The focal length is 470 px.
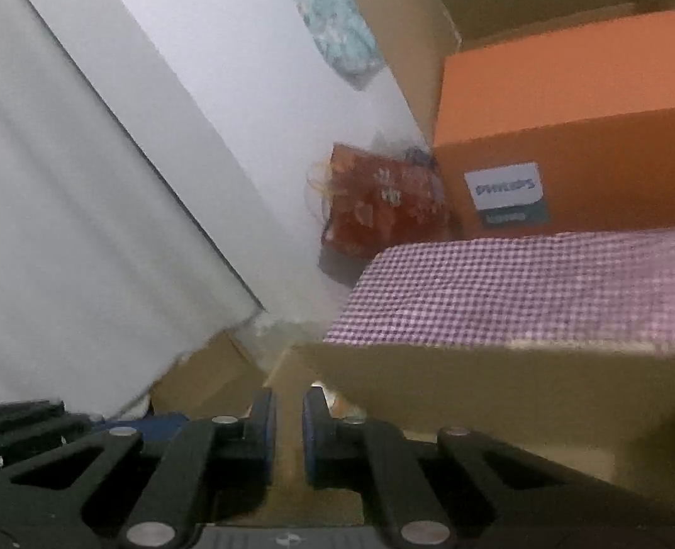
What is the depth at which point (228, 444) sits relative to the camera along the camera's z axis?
8.9 centimetres

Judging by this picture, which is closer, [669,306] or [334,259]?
[669,306]

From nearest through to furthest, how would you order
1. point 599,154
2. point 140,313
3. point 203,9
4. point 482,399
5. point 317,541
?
point 317,541 → point 482,399 → point 599,154 → point 203,9 → point 140,313

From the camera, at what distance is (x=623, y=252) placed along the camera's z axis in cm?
36.2

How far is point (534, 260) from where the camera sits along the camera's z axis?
41.6 centimetres

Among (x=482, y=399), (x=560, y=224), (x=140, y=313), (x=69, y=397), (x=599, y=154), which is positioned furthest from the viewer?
(x=140, y=313)

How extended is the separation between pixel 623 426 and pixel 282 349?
107.0 centimetres

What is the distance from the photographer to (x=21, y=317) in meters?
0.89

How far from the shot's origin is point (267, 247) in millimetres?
1147

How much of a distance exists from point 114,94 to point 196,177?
0.28m

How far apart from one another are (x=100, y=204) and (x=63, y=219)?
10.4 centimetres

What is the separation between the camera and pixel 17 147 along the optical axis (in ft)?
2.79

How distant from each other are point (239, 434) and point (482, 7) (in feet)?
2.85

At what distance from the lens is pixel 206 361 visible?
1.24m

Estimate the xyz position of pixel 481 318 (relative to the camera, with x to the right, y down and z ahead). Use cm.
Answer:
(12.8, 3.8, 40.0)

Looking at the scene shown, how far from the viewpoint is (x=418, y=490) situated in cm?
6.8

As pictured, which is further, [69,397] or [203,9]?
[69,397]

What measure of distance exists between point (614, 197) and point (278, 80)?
2.779 ft

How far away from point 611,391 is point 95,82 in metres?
1.13

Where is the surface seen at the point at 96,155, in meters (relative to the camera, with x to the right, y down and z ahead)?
(-0.574, -0.291, 0.999)

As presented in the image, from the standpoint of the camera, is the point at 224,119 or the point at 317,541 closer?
the point at 317,541

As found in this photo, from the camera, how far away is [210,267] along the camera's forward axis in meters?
1.28

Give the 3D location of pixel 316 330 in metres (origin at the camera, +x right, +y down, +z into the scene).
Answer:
(-0.056, 0.148, 1.245)
